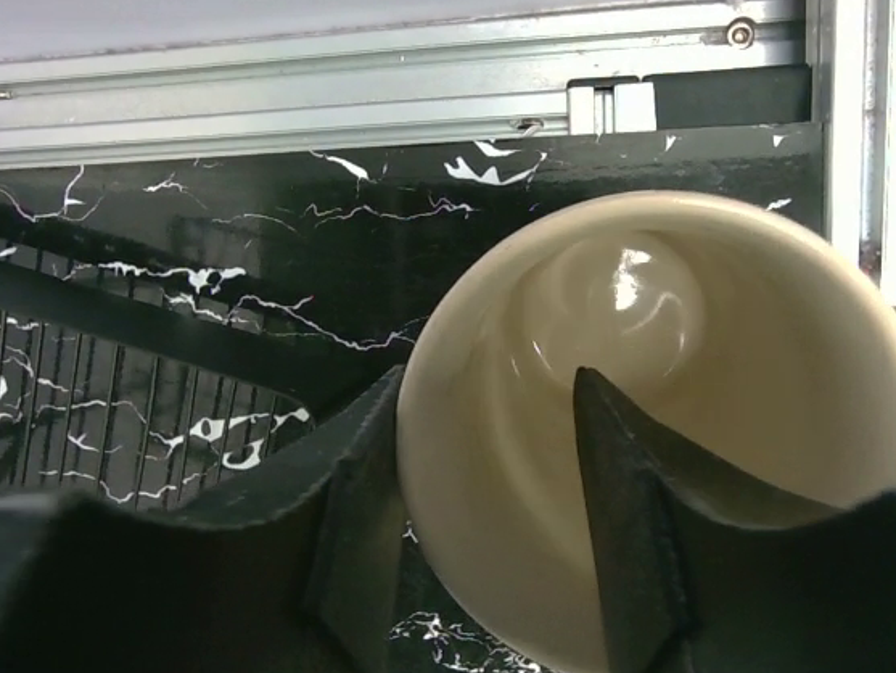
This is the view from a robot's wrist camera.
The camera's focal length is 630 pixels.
Tell me whether the metal rail located at (385, 61) sits left of the fingers. Write 1 for yes and 0 for no. -> 1
Figure out the distance from the fingertips to the cream cup located at (673, 327). -> 2.6 in
If I'm looking through this camera, how far away is the metal rail located at (385, 61)? -> 11.3 in
